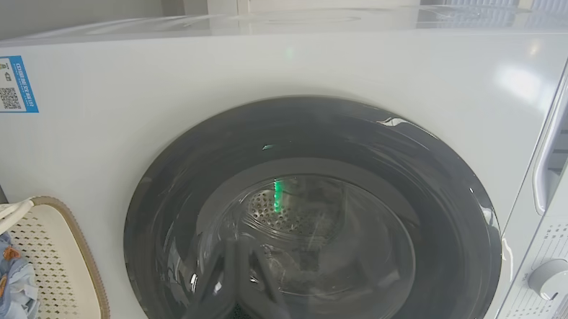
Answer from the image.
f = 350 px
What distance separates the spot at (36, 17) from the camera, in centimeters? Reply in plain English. Relative to the camera, the spot at (36, 17) sits at a depth of 51.7 cm.
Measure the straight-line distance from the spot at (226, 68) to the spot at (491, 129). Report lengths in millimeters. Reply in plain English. From the spot at (226, 68) to the spot at (491, 129) it is 265 mm.
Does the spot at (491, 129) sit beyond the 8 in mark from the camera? yes
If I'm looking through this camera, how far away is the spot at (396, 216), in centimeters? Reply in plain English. From where the picture was taken, the spot at (396, 216) is about 42.1 cm away.
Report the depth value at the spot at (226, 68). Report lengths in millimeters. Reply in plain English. Relative to the camera, the spot at (226, 68) sits at a depth of 354 mm.
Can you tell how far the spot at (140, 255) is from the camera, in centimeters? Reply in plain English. From the viewpoint of this photo, the spot at (140, 255) is 43.2 cm away.
